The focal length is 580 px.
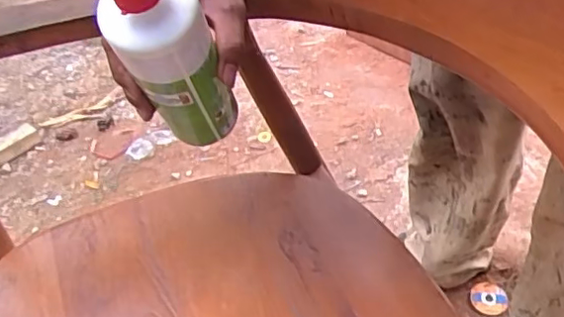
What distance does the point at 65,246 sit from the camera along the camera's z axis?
0.620 m

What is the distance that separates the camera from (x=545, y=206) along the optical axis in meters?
0.618

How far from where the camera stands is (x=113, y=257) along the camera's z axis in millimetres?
603

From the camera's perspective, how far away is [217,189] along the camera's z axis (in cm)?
65.7

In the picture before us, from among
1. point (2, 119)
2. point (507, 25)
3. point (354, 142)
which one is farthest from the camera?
point (2, 119)

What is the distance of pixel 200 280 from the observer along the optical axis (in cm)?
57.7

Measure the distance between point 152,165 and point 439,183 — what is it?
854 mm

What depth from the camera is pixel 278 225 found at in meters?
0.620

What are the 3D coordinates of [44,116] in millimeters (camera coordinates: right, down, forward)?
(-719, -129, 1785)

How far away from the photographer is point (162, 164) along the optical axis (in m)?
1.500

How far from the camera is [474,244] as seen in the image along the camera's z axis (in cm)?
85.9

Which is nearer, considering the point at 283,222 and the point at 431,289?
the point at 431,289

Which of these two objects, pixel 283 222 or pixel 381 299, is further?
pixel 283 222

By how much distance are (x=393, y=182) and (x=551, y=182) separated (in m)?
0.712

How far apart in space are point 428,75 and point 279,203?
24.0 centimetres

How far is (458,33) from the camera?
0.428 meters

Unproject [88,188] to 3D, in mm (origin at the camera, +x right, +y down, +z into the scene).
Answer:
(-477, 74, 1463)

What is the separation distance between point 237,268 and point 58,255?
18.7cm

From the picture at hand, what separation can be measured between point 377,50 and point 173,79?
1.430 metres

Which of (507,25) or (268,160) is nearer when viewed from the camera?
(507,25)

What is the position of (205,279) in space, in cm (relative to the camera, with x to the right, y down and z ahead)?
(-7.5, 11.8, 57.7)

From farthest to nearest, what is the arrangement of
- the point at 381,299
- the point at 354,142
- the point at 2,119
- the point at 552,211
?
the point at 2,119 > the point at 354,142 > the point at 552,211 > the point at 381,299

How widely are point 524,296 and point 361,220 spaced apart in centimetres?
32.5
